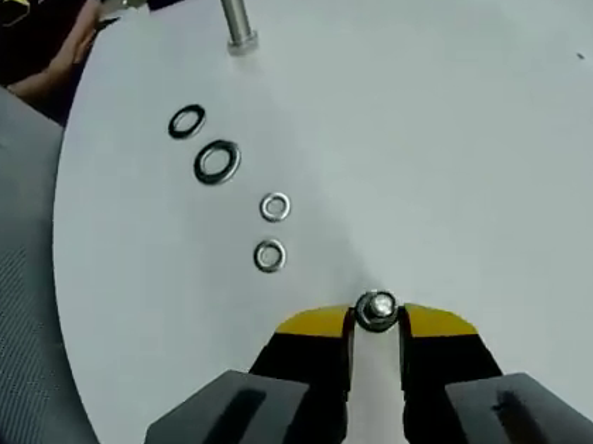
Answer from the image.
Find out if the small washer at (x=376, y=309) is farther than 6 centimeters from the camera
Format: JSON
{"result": true}
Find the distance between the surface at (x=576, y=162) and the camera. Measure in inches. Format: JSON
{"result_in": 6.0}
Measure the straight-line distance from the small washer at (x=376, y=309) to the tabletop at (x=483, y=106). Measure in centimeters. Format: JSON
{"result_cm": 18.3}
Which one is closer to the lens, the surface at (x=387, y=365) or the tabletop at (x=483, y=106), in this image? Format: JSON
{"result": "surface at (x=387, y=365)"}
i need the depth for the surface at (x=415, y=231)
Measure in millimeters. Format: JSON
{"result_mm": 164}
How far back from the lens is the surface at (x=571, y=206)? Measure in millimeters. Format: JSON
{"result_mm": 144}
